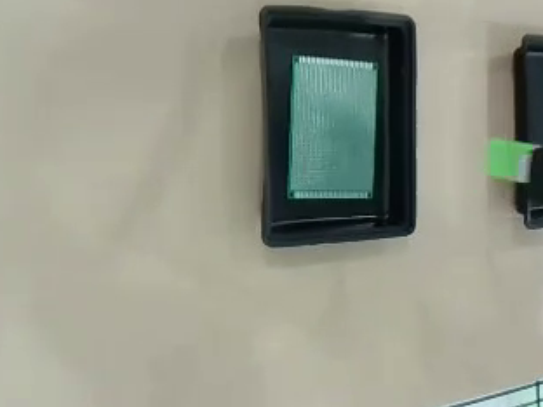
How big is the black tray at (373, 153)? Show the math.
Actual size ≈ 18.8 cm
Opposite edges: (337, 11), (337, 240)
Apparent size = 240 - 11 = 229 px
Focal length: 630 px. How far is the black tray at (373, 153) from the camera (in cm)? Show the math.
Depth = focal length · actual size / apparent size = 630 · 18.8 / 229 = 51.7 cm
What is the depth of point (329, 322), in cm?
56.1
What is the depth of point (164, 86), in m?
0.468
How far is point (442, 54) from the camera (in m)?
0.553
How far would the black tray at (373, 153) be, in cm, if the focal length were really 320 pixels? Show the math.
Depth = focal length · actual size / apparent size = 320 · 18.8 / 229 = 26.3 cm
